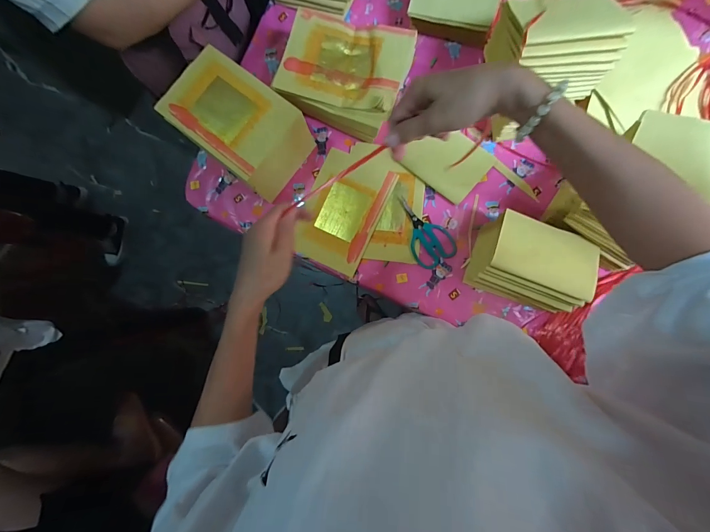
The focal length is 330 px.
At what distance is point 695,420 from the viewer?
223 mm

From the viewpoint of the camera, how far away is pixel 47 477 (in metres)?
0.721

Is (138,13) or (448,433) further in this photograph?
(138,13)

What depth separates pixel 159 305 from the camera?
148.7 cm

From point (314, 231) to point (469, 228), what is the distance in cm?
31.6

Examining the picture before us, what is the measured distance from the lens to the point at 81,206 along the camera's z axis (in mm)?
1527

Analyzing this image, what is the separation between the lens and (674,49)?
1.923ft

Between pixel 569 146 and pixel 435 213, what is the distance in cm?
39.0

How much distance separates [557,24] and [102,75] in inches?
67.58

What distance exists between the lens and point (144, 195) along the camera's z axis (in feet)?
4.900

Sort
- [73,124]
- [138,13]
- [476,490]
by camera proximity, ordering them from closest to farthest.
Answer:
[476,490] → [138,13] → [73,124]

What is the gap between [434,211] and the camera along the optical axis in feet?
2.199

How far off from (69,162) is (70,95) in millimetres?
308

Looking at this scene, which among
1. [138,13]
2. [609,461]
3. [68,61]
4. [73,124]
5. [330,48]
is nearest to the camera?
[609,461]

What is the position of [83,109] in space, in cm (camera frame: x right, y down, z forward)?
(-128.6, -74.1, 156.0)

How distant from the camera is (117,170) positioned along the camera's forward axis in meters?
1.563

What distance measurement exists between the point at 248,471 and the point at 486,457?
23.2 centimetres

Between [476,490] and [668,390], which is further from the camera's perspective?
[668,390]

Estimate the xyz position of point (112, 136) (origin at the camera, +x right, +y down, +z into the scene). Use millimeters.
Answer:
(-1172, -626, 1588)

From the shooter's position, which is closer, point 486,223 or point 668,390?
point 668,390

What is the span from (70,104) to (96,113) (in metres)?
0.138

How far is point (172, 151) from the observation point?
4.967 ft

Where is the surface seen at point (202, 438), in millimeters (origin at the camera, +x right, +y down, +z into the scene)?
(-171, 195, 371)
